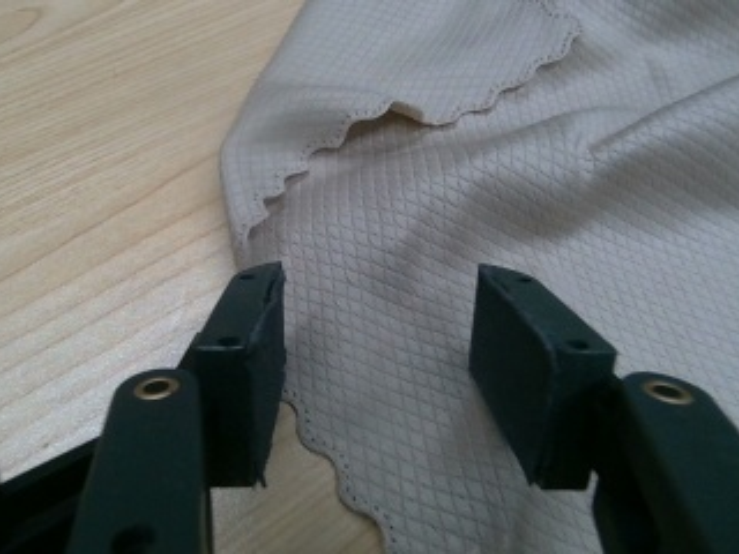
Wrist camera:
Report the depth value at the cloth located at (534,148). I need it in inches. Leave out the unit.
5.3
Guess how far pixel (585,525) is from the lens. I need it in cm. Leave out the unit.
8.3
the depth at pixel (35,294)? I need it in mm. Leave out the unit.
112
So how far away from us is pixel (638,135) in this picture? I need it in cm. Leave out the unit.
13.5
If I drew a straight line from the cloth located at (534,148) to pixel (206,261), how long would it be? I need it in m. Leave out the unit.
0.088
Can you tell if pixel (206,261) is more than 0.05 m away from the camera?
yes
